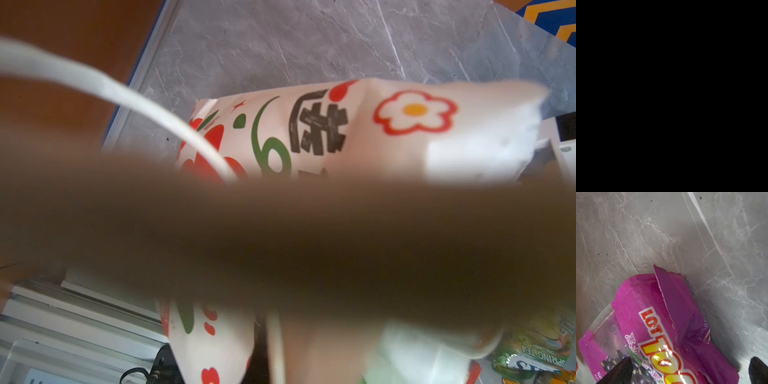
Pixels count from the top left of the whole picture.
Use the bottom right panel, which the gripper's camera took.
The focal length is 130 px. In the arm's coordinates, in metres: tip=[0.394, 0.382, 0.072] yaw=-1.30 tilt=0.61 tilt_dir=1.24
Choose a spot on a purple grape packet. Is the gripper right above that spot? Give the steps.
Purple grape packet: pixel (669, 337)
Where the gripper would land: (688, 363)
Offset right in the image ≈ -0.007 m
Offset up in the image ≈ 0.022 m
Image right, in the arm's axes = (cos(yaw), sin(yaw)) = (cos(-1.30), sin(-1.30)) = (0.267, -0.964)
Image up, in the arm's axes = (-sin(yaw), cos(yaw)) = (0.964, 0.267)
Move = offset right × image right + offset up × image up = -0.007 × (0.267, -0.964) + 0.022 × (0.964, 0.267) = (0.019, 0.013) m
Target = tip + move = (0.394, 0.382) + (0.019, 0.013) = (0.413, 0.395) m
Length of the move = √(0.019² + 0.013²) = 0.023 m
Lined up (within 0.02 m)? 0.023 ≥ 0.02, so no
